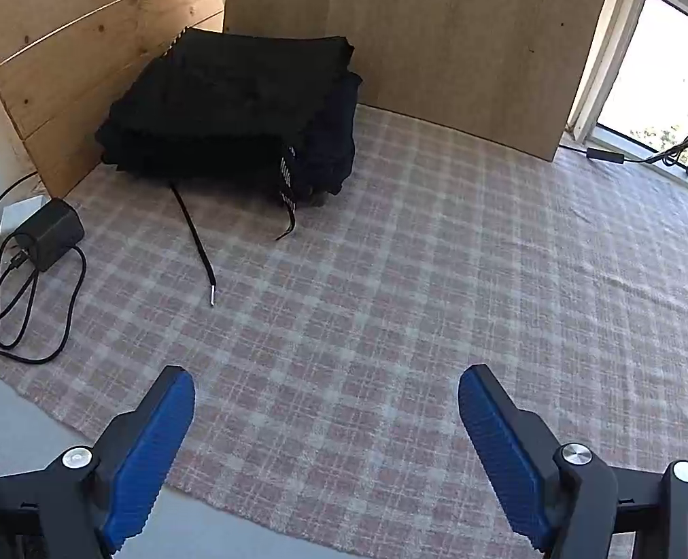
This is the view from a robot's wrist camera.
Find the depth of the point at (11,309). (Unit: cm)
28.8
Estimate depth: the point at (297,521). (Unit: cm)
23.6
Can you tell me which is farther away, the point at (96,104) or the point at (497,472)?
point at (96,104)
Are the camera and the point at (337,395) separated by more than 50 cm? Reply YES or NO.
NO
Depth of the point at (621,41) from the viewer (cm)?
44.5
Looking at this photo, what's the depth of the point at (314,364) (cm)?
30.3
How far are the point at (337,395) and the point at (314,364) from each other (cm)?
2.9
